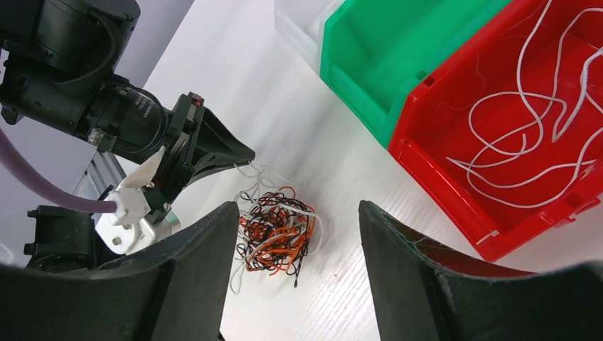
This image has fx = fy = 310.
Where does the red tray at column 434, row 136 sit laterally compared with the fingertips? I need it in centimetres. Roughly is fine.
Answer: 12 to the right
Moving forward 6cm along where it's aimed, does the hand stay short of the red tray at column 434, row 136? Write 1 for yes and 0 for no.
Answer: 1
